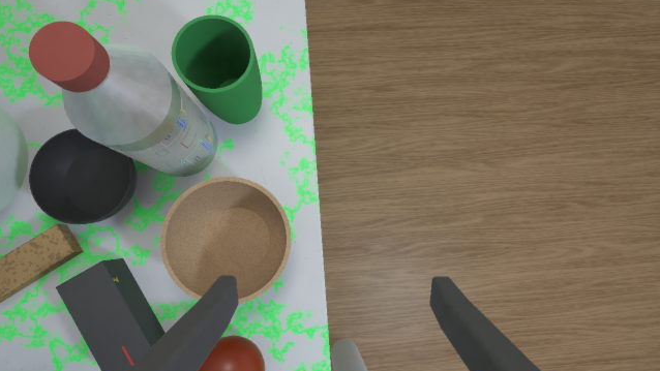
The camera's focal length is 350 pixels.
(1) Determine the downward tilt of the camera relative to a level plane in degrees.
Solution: 81
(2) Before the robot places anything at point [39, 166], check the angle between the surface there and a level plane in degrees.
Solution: 81
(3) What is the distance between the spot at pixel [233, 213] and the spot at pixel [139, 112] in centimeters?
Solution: 13.7
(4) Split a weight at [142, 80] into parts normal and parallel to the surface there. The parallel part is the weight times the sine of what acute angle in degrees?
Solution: 59
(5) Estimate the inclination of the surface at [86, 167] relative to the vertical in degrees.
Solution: 90
